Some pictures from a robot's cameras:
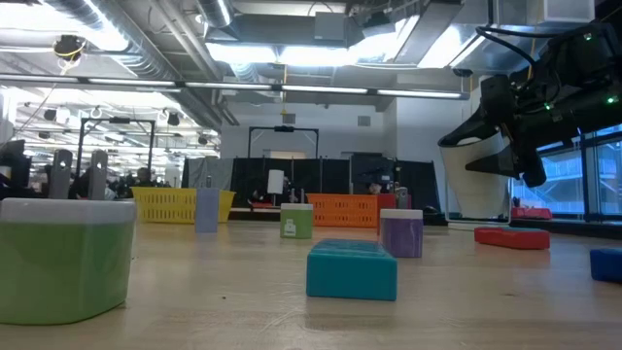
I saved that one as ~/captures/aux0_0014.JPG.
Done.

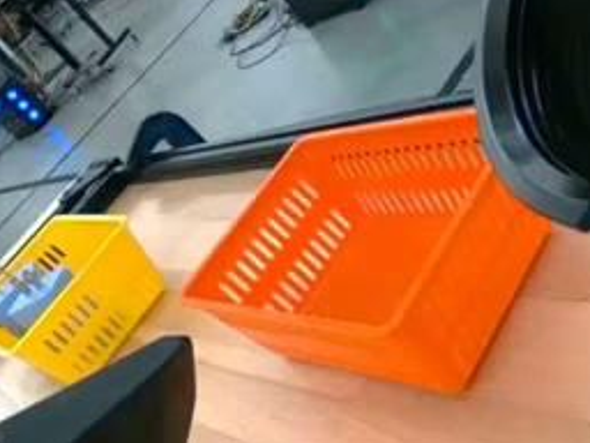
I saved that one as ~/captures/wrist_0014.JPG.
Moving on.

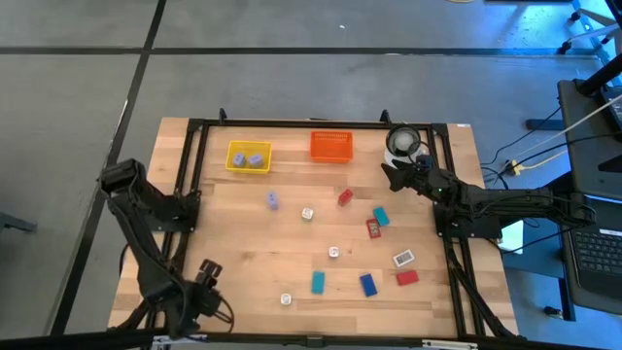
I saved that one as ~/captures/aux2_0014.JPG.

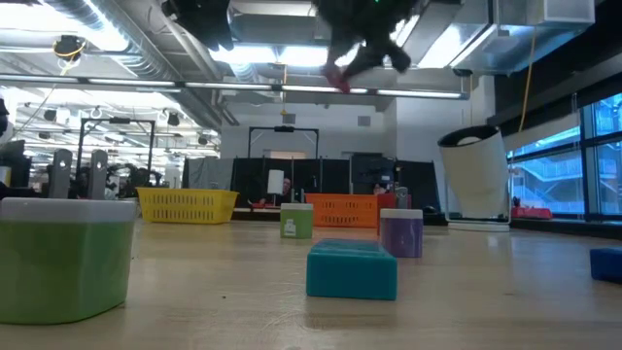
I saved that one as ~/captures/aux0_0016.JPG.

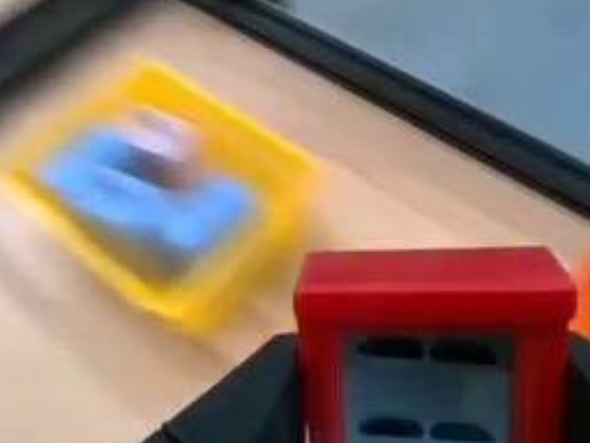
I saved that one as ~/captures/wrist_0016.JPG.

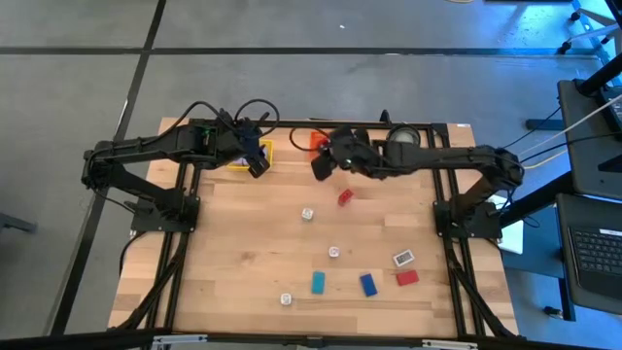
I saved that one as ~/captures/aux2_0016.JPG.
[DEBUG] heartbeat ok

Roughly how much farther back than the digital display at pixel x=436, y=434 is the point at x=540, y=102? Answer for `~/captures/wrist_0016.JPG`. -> 1.52 m
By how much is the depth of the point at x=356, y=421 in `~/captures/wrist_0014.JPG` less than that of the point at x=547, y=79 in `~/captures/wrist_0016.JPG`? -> 1.34 m
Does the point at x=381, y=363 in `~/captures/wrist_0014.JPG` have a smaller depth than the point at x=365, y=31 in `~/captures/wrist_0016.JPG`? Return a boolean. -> True
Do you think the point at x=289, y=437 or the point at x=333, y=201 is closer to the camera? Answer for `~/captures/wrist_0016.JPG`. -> The point at x=289, y=437
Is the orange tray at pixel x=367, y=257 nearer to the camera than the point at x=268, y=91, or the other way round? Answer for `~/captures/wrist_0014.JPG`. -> The orange tray at pixel x=367, y=257
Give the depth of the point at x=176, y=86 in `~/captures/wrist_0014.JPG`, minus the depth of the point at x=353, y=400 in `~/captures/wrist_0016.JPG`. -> 4.10 m
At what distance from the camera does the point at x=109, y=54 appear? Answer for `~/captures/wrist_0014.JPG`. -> 4.81 m
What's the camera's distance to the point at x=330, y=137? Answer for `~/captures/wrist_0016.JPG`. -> 0.48 m
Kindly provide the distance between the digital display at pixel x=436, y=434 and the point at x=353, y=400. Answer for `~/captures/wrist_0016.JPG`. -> 0.01 m
